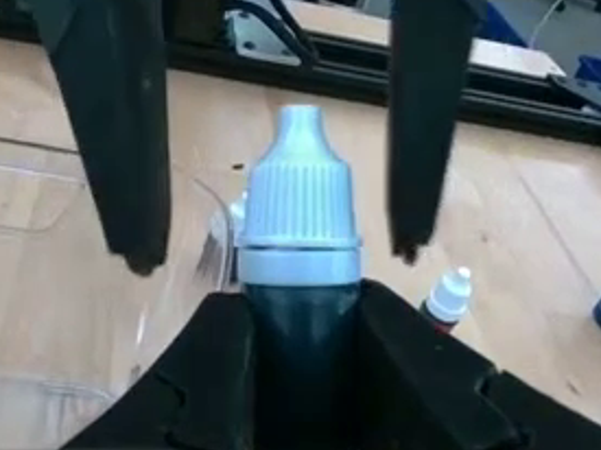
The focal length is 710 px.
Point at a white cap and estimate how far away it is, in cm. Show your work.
Pixel: (300, 243)
Endpoints: (250, 195), (350, 195)
Size in the image = 350 − 250 = 100 px
True size ≈ 1.5 cm
Depth = focal length × true size / size in the image = 710 × 1.5 / 100 = 10.7 cm
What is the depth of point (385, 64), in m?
0.591
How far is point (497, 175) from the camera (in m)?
0.510
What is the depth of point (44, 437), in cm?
26.6
